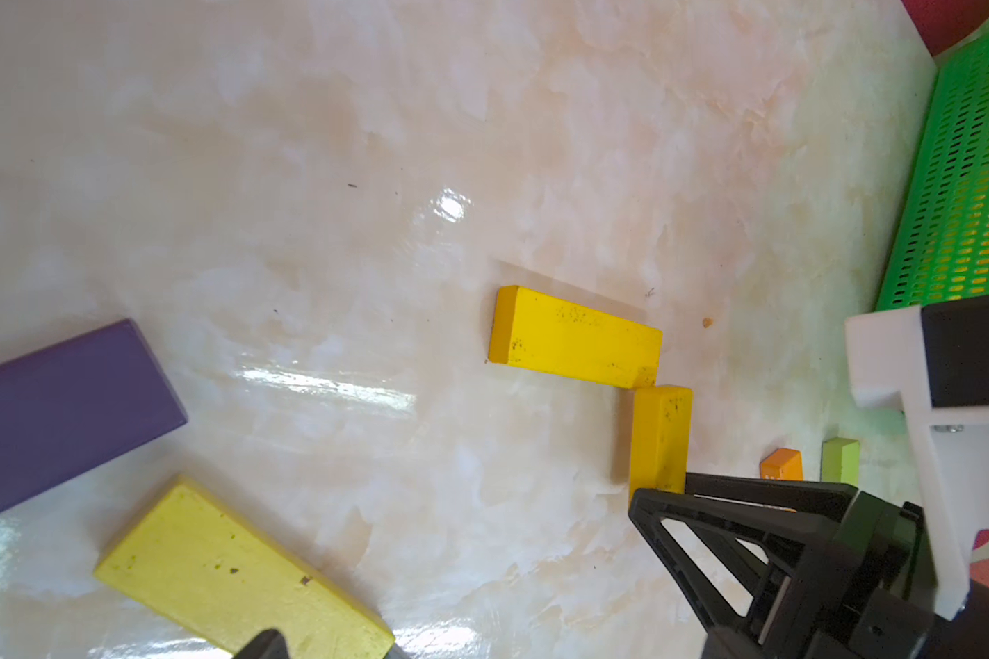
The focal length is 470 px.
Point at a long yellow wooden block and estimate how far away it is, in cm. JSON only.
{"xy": [662, 404], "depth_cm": 21.9}
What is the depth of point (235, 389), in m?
0.15
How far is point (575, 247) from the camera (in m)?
0.22
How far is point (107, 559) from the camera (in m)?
0.12
